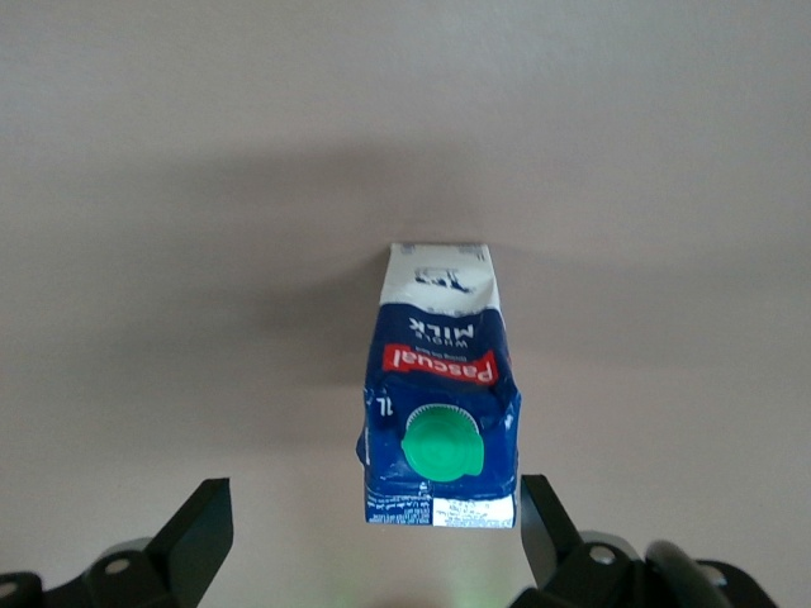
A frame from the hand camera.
Q: From this photo, how wide is the Pascal whole-milk carton near x=437, y=443? Report lengths in millimeters.
A: 67
Q: Find the distance between the Pascal whole-milk carton near x=437, y=443 and the camera. Report lengths in millimeters.
A: 210
